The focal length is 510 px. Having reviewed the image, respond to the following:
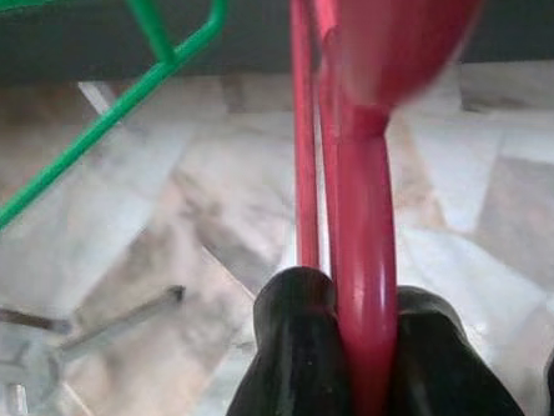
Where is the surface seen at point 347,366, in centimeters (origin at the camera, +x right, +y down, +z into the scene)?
(1.0, 2.2, 6.7)

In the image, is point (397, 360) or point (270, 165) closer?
point (397, 360)

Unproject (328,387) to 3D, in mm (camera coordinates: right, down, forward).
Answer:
(6, 23, 61)

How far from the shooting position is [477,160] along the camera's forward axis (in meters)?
0.95

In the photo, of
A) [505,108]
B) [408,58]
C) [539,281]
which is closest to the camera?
[408,58]

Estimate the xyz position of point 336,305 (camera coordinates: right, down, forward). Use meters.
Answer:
(0.009, 0.015, 0.078)

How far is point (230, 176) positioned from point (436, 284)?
0.47 meters

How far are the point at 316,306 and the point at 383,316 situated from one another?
0.01 metres

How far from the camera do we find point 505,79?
1041mm

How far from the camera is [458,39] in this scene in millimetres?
64

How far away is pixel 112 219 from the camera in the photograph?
3.483ft

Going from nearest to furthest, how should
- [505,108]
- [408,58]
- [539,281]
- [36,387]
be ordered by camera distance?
[408,58], [36,387], [539,281], [505,108]

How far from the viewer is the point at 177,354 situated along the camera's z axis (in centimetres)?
87.7

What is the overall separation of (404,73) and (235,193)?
0.97 metres

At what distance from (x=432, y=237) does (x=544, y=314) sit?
22.3cm

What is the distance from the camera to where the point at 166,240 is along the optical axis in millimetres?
1007

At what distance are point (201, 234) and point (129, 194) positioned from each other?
0.672 ft

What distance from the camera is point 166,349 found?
88.5 centimetres

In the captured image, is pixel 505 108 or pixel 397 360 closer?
pixel 397 360

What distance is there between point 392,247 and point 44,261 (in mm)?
1089

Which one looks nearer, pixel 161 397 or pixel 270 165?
pixel 161 397

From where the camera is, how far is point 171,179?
1.09 m

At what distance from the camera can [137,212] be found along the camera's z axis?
1059 mm
